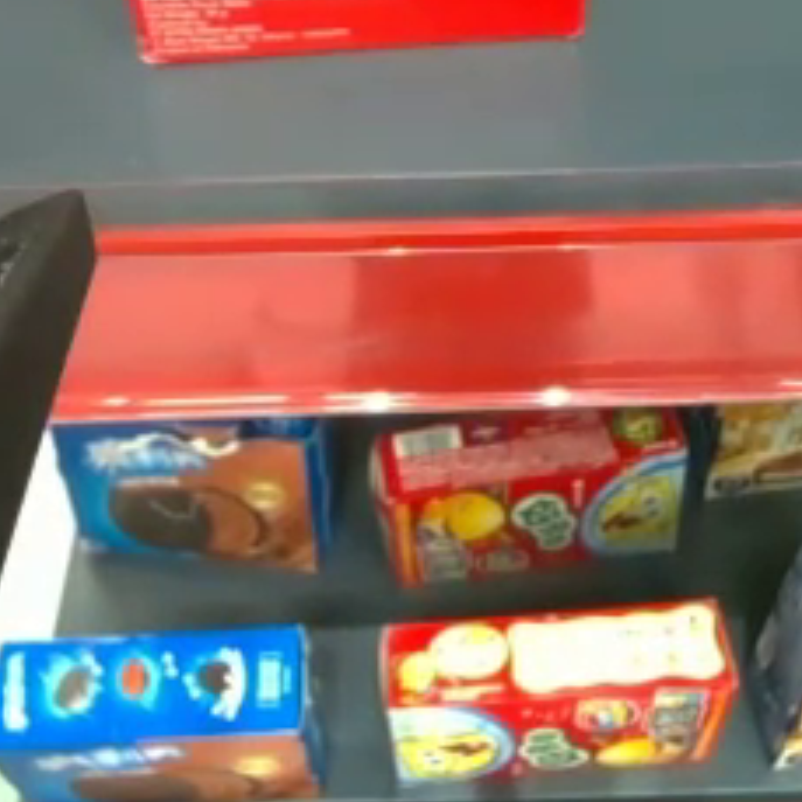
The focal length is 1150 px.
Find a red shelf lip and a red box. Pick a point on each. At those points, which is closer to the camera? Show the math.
Red shelf lip: at (782, 299), depth ≈ 22.9 cm
Red box: at (527, 695), depth ≈ 47.6 cm
Comparison: 22.9 < 47.6
Closer to the camera: red shelf lip
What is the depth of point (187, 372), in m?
0.235
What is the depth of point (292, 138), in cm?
23.3
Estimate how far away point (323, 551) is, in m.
0.601
